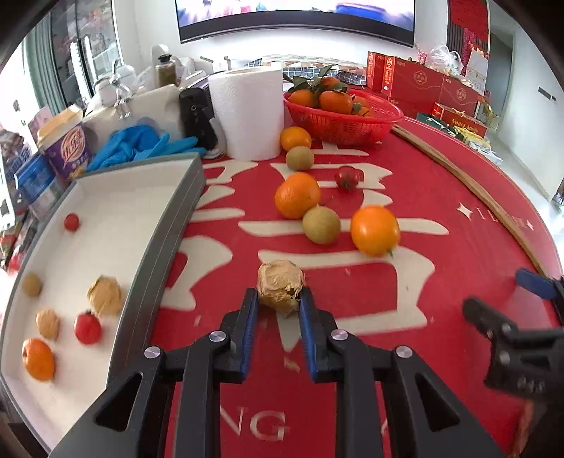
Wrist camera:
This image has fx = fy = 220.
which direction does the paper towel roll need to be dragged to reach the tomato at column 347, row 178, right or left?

Right

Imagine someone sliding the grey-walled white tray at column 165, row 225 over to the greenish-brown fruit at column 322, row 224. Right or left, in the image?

Right

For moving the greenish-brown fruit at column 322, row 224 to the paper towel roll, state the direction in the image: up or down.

Up

